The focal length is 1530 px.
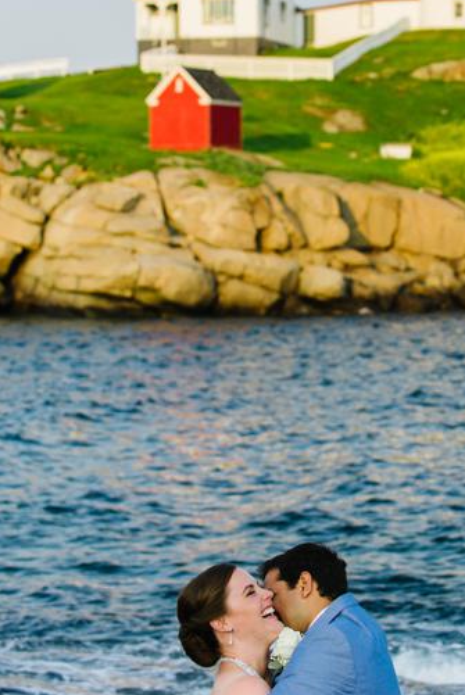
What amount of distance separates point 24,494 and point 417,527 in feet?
22.0

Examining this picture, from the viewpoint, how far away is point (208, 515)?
2334 cm

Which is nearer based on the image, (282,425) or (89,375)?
(282,425)

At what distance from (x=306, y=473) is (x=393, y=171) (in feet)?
121

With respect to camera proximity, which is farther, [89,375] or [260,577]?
[89,375]

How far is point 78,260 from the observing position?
5161 centimetres

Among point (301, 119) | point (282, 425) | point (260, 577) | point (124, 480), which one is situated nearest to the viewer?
point (260, 577)

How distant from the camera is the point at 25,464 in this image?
27963 millimetres

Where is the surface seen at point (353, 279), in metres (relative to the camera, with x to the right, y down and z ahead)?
(4.28, -2.41, 54.17)

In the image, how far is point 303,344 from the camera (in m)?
45.4

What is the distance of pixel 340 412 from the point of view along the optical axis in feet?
111

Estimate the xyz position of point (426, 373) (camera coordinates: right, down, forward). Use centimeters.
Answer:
(505, 69, 3978)

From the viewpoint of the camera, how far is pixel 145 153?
59.4 m

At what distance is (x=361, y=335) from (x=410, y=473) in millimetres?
21373

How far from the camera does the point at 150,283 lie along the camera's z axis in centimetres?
5111

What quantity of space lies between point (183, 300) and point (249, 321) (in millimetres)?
2292

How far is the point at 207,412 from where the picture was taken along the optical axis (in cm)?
3386

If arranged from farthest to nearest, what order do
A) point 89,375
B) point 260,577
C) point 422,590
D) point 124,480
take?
point 89,375 → point 124,480 → point 422,590 → point 260,577

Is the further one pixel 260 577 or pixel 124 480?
pixel 124 480

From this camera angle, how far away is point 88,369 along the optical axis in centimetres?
4035

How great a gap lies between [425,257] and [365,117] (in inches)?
831

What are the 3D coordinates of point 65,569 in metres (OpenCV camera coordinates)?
(-2.19, 2.92, 20.34)

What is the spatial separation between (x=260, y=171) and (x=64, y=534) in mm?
36581
